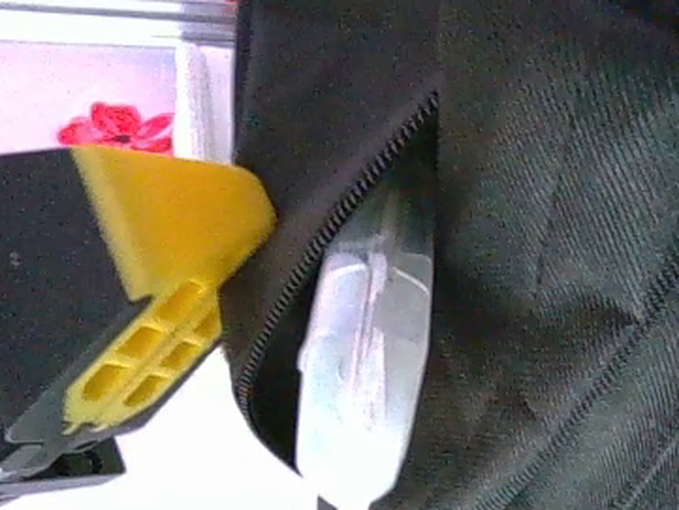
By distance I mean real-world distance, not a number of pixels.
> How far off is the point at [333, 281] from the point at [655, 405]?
I'd say 5.9 centimeters.
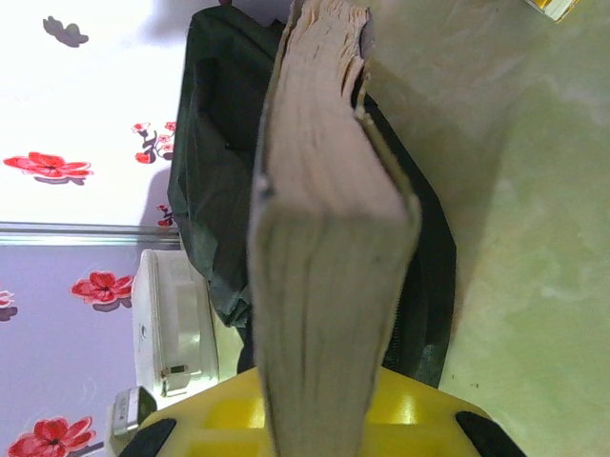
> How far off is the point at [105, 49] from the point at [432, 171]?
I'd say 41.0 centimeters.
